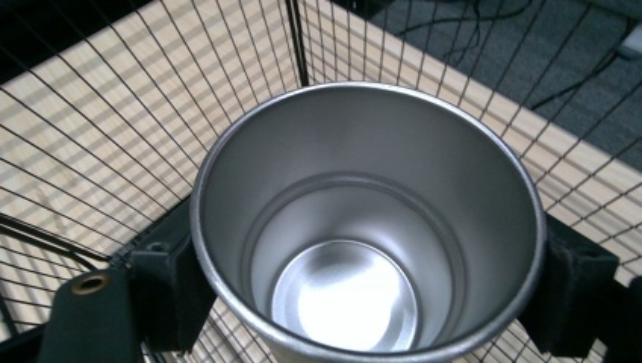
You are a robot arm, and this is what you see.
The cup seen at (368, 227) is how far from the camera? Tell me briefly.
Around 11.8 cm.

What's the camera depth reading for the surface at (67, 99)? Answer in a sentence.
I'd say 32.7 cm.

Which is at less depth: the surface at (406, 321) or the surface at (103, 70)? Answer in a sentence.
I'd say the surface at (406, 321).

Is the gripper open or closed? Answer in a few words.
Open, around a metal cup

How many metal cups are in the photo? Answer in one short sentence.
There is one metal cup.

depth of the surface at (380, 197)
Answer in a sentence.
It's about 11.1 cm away.

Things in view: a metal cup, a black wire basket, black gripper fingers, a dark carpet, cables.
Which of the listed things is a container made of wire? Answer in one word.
Basket

